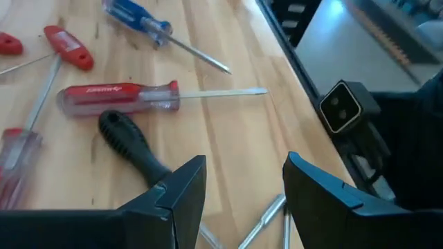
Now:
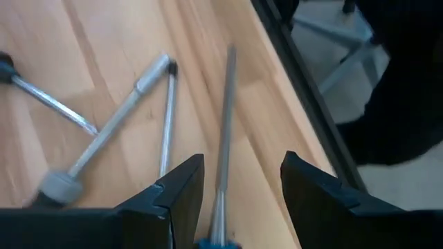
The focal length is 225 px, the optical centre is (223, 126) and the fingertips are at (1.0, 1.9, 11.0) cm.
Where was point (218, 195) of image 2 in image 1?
out of view
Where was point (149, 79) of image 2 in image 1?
[272, 214]
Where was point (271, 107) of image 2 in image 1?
out of view
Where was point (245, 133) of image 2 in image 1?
out of view
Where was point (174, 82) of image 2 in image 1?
[289, 220]
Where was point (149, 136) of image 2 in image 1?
out of view
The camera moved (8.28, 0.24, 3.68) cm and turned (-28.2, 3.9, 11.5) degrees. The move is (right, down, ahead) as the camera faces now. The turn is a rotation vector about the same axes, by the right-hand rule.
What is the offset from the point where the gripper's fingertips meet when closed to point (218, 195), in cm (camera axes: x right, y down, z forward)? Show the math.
In image 1: out of view, so can't triangulate
Depth by eye ≈ 16.0 cm
Right of the camera = (x - centre x) · depth / focal length = (218 - 223) · 16.0 / 225 = -0.4 cm
Down from the camera = (y - centre y) · depth / focal length = (195 - 126) · 16.0 / 225 = 4.9 cm
Offset = (right, down, depth) - fingertips = (-0.4, 4.9, 16.0) - (1.0, 1.9, 11.0) = (-1.4, 3.0, 5.0) cm
Would closing now pinch that exact spot? no
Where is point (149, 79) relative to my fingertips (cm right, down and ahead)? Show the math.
In image 1: (272, 214)
Lens distortion: small
Without the rotation = (272, 214) rotated by (28.2, -3.9, -11.5) degrees = (258, 90)
Shift in x = 258 - 149 = 109 px
Pixels from centre = 258 - 223 = 35 px
Depth = (focal length · move right - pixels from centre · move ahead) / shift = (225 · 8.28 - 35 · 3.68) / 109 = (1863 - 128.8) / 109 = 1734.2 / 109 = 15.9 cm
Right of the camera = (x - centre x) · depth / focal length = (149 - 223) · 15.9 / 225 = -5.2 cm
Down from the camera = (y - centre y) · depth / focal length = (79 - 126) · 15.9 / 225 = -3.3 cm
Offset = (right, down, depth) - fingertips = (-5.2, -3.3, 15.9) - (1.0, 1.9, 11.0) = (-6.2, -5.2, 4.9) cm
Would closing now pinch that exact spot? no
